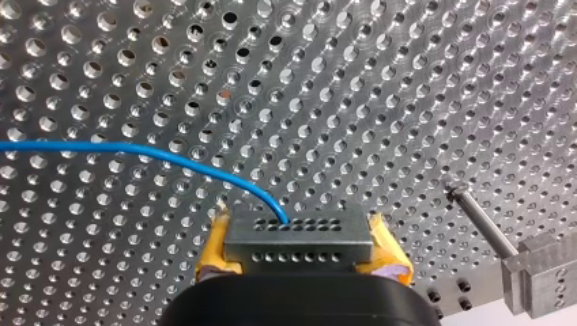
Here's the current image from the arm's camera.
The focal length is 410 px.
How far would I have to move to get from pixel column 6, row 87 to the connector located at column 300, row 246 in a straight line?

The straight-line distance between pixel column 6, row 87 and the connector located at column 300, row 246 is 20.5 centimetres.

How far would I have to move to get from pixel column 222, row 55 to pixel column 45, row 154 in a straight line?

The straight-line distance between pixel column 222, row 55 and pixel column 45, row 154 is 12.4 centimetres.

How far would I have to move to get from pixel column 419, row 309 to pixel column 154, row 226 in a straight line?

The straight-line distance between pixel column 419, row 309 and pixel column 154, row 226 is 24.5 centimetres.

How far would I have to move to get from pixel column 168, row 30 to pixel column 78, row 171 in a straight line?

The straight-line distance between pixel column 168, row 30 and pixel column 78, row 171 is 10.9 centimetres.

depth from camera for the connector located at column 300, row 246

Looking through the camera, the connector located at column 300, row 246 is about 11.2 centimetres away.

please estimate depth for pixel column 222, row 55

Judging by eye, pixel column 222, row 55 is 23.2 centimetres from the camera.

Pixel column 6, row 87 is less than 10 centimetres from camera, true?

No.

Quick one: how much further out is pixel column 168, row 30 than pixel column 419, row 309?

The distance from the camera to pixel column 168, row 30 exceeds that to pixel column 419, row 309 by 13.9 centimetres.

